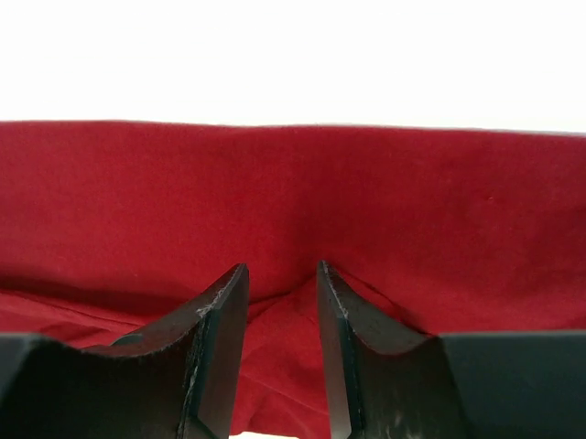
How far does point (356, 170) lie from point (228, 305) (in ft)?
0.27

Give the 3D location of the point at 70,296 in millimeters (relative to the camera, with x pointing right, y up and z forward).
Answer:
(-142, -47, 227)

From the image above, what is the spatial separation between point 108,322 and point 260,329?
0.318ft

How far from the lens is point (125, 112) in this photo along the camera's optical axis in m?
0.17

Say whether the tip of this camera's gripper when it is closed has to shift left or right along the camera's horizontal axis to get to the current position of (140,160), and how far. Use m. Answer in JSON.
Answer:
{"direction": "left", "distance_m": 0.069}

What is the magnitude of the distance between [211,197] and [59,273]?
12.4 cm

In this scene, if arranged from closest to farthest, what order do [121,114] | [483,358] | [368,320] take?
[483,358], [368,320], [121,114]

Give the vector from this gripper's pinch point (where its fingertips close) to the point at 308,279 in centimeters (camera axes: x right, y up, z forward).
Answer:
(1.2, -1.0, 3.4)

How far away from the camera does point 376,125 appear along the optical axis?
0.15 meters

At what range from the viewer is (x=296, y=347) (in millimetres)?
197

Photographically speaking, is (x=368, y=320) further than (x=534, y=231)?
No

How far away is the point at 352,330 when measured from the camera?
7.9cm

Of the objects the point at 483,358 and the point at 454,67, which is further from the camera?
the point at 454,67

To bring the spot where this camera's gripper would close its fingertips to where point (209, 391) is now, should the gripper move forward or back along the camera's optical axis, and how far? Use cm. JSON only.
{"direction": "back", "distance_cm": 6.9}

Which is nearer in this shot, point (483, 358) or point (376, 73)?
point (483, 358)

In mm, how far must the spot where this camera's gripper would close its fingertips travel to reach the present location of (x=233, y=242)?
44

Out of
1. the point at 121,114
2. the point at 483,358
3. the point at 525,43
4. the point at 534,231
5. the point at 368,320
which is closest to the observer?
the point at 483,358

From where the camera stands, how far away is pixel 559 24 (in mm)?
121

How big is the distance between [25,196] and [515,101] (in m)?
0.24

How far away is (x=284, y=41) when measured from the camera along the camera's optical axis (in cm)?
14.3

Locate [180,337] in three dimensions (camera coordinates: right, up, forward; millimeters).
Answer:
(-24, -24, 74)

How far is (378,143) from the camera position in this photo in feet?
0.48

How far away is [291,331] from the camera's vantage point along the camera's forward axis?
193mm

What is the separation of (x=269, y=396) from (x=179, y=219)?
0.400ft

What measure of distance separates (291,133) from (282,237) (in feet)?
0.16

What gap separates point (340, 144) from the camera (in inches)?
5.89

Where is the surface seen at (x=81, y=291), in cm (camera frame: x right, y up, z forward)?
(-13.3, -4.3, 22.5)
